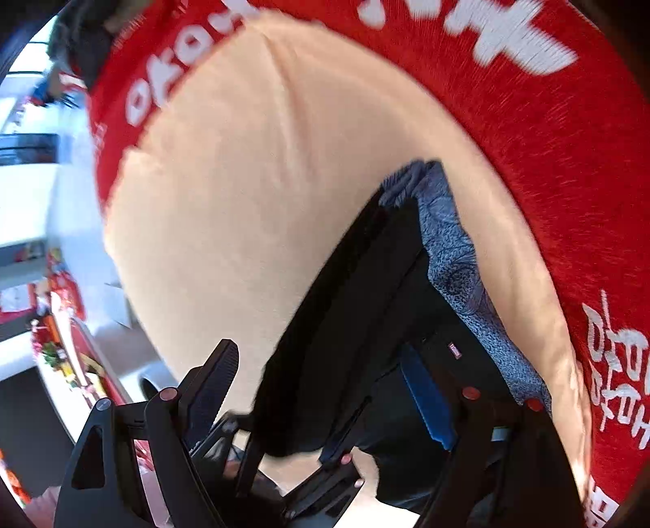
The camera is separated from the spot at pixel (361, 198) by 8 inches.
Straight-line distance, the spot at pixel (361, 198) to the spot at pixel (236, 308): 6 inches.
Seen from the camera, the spot at pixel (322, 117) lies at a depth of 8 inches.
From the lens, the spot at pixel (158, 138) is about 10 inches away.
Looking at the spot at pixel (328, 403) and the spot at pixel (236, 308), the one further back is the spot at pixel (236, 308).
